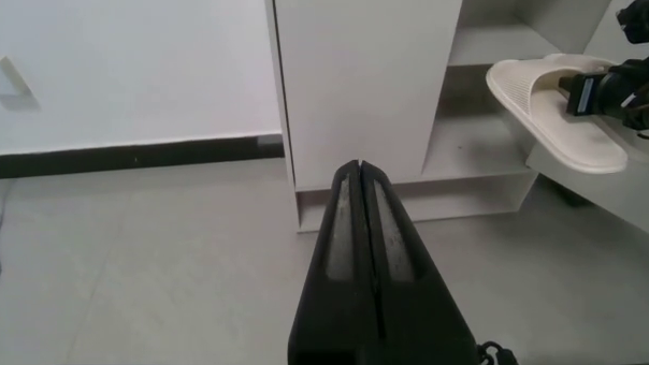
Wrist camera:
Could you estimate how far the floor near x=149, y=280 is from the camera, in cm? 63.3 cm
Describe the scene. A black gripper points towards a white cabinet with a closed door and open shelves, standing on a pale floor. At the right, another black robotic part is at a cream-coloured, shallow object with rounded edges. Behind is a white wall with a dark skirting board.
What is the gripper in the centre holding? Nothing, it's empty.
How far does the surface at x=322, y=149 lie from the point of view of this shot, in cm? 55.1 cm
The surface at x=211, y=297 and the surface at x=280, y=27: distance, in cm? 45.6 cm
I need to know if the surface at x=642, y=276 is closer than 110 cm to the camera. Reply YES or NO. YES
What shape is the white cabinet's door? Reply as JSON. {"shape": "rectangular"}
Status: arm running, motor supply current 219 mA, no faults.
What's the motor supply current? The motor supply current is 219 mA.
